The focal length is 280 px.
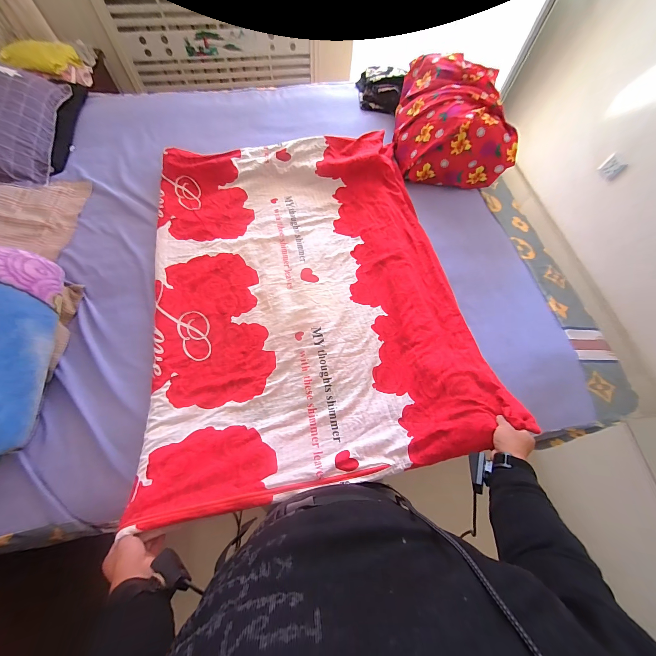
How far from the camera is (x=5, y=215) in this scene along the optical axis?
984mm

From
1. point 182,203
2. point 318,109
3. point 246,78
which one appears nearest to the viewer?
point 182,203

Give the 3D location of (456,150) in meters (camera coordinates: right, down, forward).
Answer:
(0.477, -0.661, 1.031)

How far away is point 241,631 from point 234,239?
987mm

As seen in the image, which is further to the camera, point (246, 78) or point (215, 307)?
point (246, 78)

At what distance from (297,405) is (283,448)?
115 mm

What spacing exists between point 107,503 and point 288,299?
29.65 inches

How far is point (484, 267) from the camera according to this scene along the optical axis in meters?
1.007

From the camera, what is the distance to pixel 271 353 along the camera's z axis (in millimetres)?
821

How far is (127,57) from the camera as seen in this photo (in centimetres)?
173.7

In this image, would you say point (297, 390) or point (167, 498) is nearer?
point (167, 498)

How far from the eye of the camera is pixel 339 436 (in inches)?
29.08

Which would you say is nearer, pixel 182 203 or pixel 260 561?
pixel 260 561

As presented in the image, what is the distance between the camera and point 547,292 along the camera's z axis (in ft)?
3.152

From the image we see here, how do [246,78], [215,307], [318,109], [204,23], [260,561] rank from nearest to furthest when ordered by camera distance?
1. [260,561]
2. [215,307]
3. [318,109]
4. [204,23]
5. [246,78]

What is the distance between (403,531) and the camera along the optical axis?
11.44 inches

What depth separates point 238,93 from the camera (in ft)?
4.587

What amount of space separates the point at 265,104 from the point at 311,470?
5.353 feet

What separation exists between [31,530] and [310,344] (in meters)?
0.827

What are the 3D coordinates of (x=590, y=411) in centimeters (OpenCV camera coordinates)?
(80.2, 25.6, 84.8)

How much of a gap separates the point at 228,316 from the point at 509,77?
226.0 cm

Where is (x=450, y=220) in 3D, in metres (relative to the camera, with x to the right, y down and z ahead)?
(0.490, -0.431, 1.113)

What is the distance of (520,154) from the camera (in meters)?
1.891
